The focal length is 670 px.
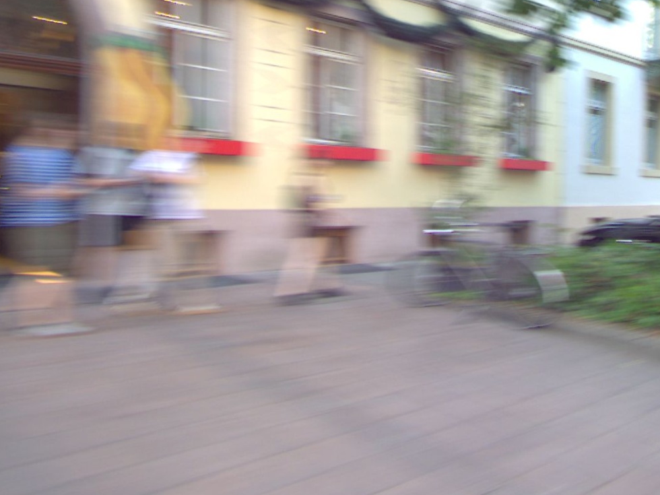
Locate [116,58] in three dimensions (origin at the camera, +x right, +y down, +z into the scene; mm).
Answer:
(-2493, -2148, 7896)

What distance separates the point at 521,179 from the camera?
13120 millimetres

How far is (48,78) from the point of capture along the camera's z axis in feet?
29.7

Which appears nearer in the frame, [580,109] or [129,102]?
[129,102]

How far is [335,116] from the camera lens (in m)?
10.9

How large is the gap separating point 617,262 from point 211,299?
421 cm

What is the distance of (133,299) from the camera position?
257 inches

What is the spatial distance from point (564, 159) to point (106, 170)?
33.8ft

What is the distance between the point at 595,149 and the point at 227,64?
9.95m

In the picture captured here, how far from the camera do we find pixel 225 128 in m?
9.01

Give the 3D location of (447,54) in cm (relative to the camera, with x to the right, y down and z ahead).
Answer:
(216, -339, 1193)

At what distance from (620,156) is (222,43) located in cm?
1080

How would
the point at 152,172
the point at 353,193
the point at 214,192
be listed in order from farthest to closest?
the point at 353,193 > the point at 214,192 > the point at 152,172

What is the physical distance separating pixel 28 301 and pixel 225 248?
11.0ft

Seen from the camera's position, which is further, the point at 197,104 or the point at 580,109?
the point at 580,109

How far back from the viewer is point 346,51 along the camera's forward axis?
10330mm

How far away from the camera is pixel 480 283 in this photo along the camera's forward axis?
6807 mm

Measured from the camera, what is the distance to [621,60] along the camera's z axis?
605 inches

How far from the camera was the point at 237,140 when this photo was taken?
8764 millimetres

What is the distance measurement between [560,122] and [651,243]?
6.55 m

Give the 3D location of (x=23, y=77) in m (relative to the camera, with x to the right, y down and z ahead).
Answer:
(-3.99, -2.14, 8.87)

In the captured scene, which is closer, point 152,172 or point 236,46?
point 152,172

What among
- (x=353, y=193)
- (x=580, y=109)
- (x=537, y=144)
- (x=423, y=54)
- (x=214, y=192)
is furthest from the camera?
(x=580, y=109)
